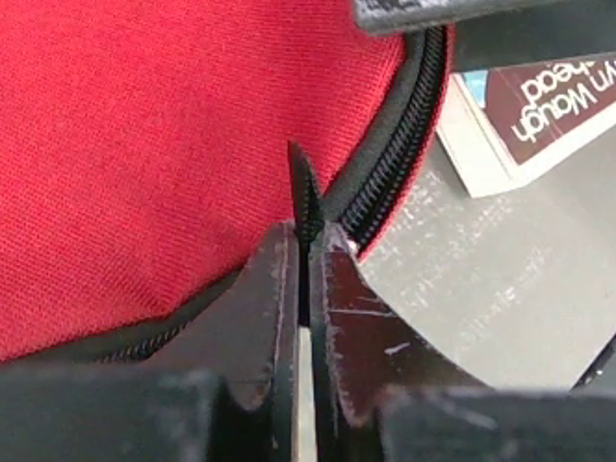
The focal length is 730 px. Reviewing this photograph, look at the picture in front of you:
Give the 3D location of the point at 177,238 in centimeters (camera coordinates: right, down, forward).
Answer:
(-3.5, 0.2, 19.7)

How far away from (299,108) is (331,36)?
2.3 cm

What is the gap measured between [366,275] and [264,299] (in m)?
0.176

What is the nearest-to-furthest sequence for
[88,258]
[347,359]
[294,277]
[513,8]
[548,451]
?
[548,451], [347,359], [294,277], [513,8], [88,258]

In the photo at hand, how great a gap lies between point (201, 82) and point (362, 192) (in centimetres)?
7.3

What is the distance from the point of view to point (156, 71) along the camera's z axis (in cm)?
21.1

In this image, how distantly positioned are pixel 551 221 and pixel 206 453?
0.275 metres

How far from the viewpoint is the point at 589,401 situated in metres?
0.034

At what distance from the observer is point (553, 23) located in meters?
0.211

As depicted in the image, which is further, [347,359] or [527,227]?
[527,227]

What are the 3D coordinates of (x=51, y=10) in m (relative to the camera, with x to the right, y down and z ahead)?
(-0.078, -0.066, 0.212)

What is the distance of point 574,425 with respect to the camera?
0.034 meters

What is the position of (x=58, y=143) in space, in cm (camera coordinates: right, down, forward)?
(-7.0, -2.4, 20.0)

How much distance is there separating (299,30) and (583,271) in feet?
0.530

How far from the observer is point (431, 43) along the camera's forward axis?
0.607 ft

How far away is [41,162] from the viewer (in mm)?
198

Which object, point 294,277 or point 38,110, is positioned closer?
point 294,277

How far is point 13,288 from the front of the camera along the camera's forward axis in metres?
0.183

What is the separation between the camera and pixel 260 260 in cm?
12.2

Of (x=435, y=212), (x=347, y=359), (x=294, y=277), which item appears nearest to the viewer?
(x=347, y=359)

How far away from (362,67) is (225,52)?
4.7 centimetres

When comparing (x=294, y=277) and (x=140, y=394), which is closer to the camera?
(x=140, y=394)

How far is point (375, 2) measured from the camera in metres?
0.147
